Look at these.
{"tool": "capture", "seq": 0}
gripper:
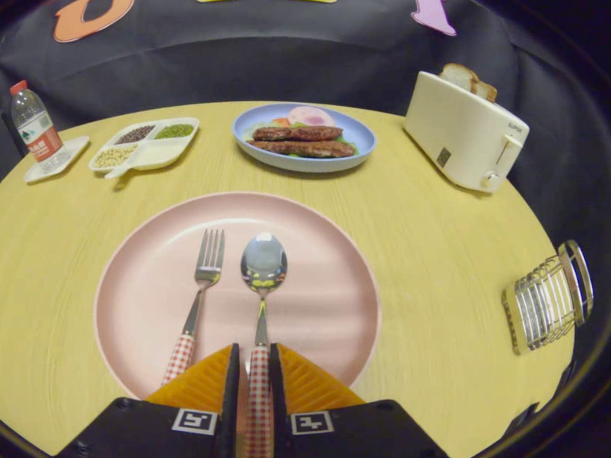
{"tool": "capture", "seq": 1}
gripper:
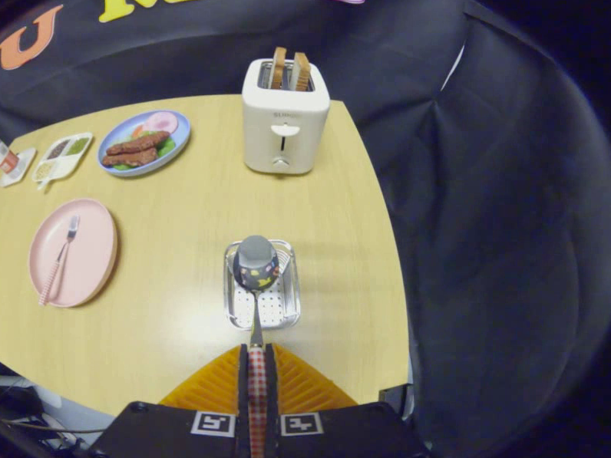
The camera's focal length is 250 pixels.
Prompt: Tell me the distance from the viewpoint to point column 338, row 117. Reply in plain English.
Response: Around 59.1 cm.

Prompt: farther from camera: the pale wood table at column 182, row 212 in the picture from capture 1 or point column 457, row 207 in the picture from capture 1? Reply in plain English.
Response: Point column 457, row 207 in the picture from capture 1 is the more distant one.

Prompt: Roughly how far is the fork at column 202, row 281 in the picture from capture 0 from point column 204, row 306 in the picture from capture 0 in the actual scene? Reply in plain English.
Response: Straight line: 2.3 cm.

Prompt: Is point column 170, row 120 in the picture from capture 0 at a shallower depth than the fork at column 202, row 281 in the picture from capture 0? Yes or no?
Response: No.

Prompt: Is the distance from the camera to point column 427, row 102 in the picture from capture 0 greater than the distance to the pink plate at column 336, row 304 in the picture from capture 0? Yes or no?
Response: Yes.

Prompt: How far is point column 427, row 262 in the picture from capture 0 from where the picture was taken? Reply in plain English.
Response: About 23.5 cm from the camera.

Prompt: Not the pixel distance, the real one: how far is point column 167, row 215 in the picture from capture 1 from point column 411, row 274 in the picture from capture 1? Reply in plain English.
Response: They're about 95.4 cm apart.

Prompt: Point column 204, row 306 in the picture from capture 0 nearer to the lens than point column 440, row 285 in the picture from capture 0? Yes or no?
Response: Yes.

